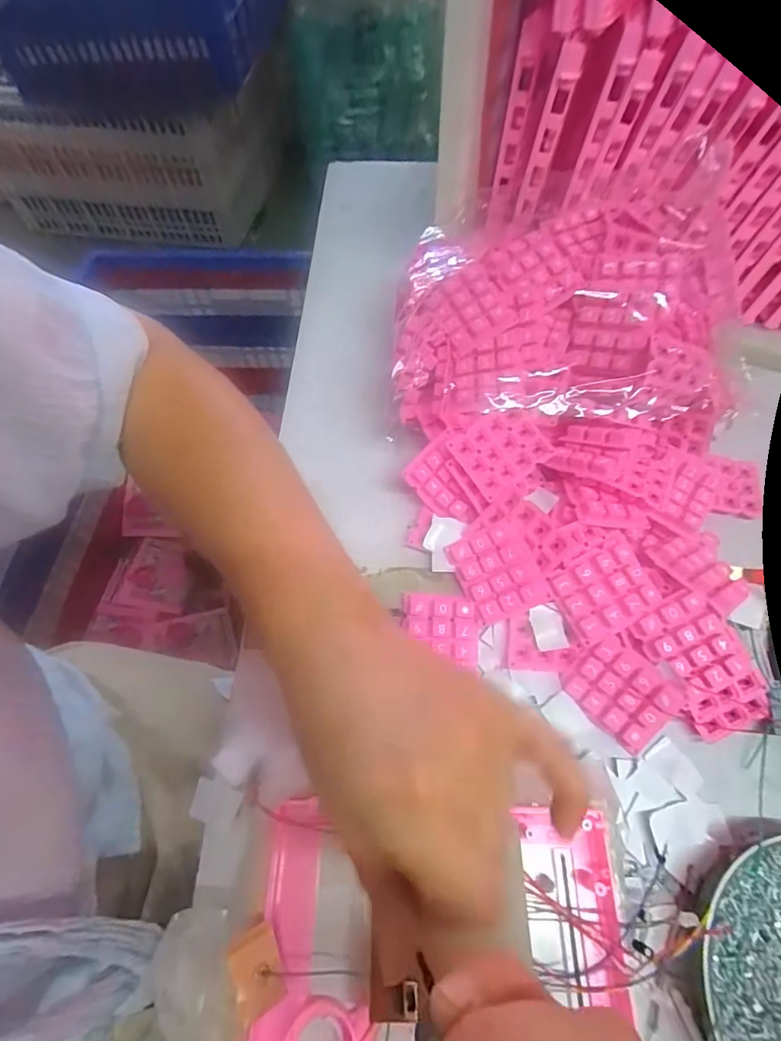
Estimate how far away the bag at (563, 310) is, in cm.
35.7
